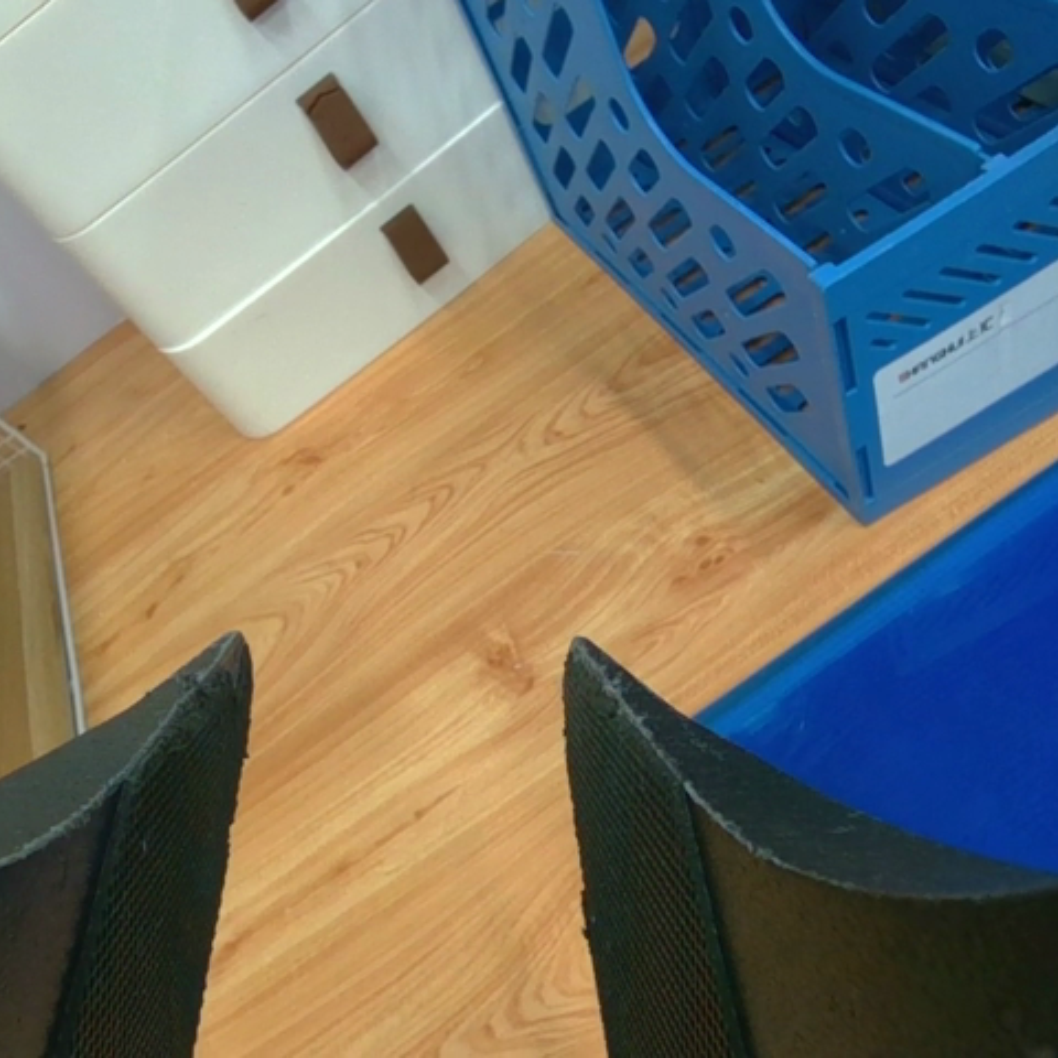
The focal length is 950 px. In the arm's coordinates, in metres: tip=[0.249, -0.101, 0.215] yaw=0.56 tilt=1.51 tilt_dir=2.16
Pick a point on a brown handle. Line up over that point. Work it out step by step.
Brown handle: at (327, 104)
Spot straight below the gripper: (705, 939)
Gap right in the picture ≈ -0.079 m
Gap up in the picture ≈ 0.333 m
Picture right, in the arm's axes = (cos(yaw), sin(yaw)) = (cos(0.56), sin(0.56)) = (0.847, 0.531)
Picture up, in the arm's axes = (-sin(yaw), cos(yaw)) = (-0.531, 0.847)
Move = gap right · picture right + gap up · picture up = -0.079 · (0.847, 0.531) + 0.333 · (-0.531, 0.847) = (-0.244, 0.240) m
Goal = tip + move = (0.249, -0.101) + (-0.244, 0.240) = (0.005, 0.139) m
Length of the move = √((-0.244)² + 0.240²) = 0.342 m
Already lined up (within 0.02 m)? 0.342 ≥ 0.02, so no
